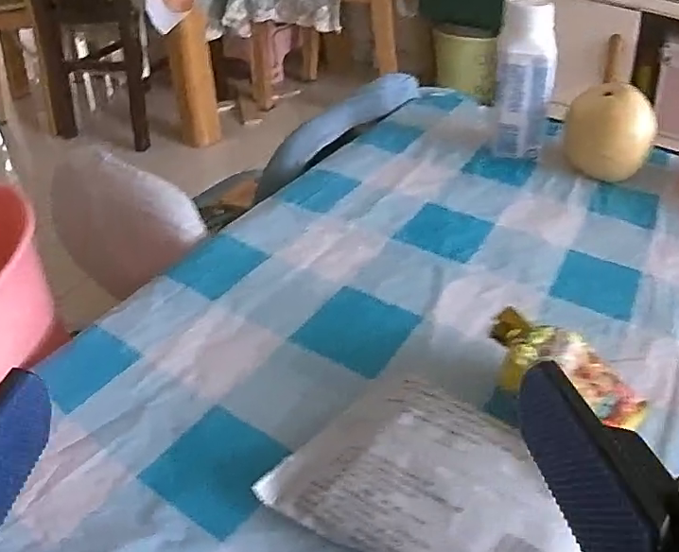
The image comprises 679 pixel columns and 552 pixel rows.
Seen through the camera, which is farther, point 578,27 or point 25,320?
point 578,27

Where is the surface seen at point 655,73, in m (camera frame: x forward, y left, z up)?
(1.226, -0.795, 0.473)

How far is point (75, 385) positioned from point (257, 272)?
0.439ft

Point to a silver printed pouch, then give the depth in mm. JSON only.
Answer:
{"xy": [427, 511], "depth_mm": 211}

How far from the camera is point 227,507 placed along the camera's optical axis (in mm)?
237

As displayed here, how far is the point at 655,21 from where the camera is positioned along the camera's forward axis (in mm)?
1161

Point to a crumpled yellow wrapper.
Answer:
(579,365)

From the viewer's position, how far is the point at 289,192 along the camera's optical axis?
1.456 feet

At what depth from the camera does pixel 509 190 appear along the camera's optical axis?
43.9 cm

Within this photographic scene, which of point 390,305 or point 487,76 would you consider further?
point 487,76

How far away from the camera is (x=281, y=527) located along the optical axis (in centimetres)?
22.9

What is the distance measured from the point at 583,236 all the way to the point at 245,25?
1.371 metres

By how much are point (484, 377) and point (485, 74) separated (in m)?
1.392

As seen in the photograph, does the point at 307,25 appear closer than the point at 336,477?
No

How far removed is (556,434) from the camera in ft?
0.323

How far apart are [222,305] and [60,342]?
118 millimetres

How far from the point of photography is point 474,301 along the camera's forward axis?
0.340 m

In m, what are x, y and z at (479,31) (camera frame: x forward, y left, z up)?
(1.455, -0.394, 0.653)

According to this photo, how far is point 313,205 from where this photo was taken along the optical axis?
426mm

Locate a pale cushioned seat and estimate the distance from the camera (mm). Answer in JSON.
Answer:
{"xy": [125, 199], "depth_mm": 434}
